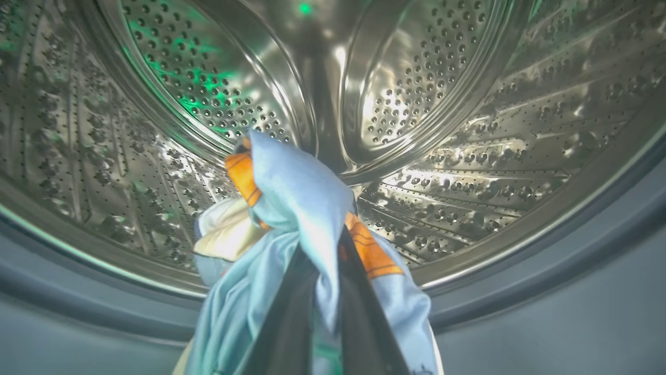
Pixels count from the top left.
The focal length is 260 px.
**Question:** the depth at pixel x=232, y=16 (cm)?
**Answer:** 29.0 centimeters

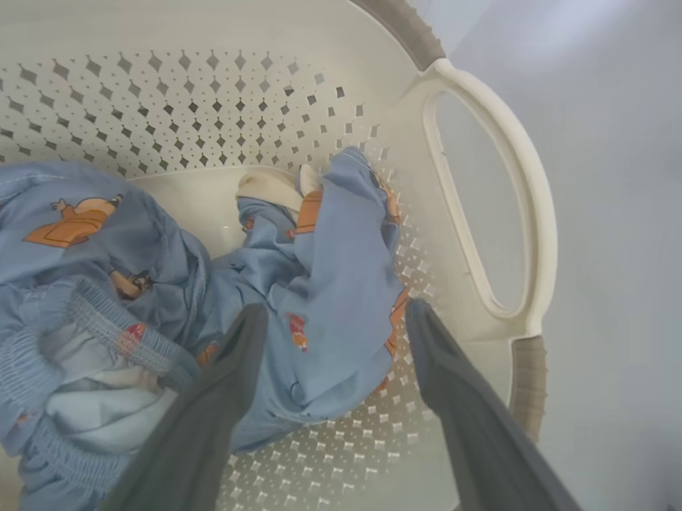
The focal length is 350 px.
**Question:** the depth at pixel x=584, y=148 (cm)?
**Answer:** 37.7 centimeters

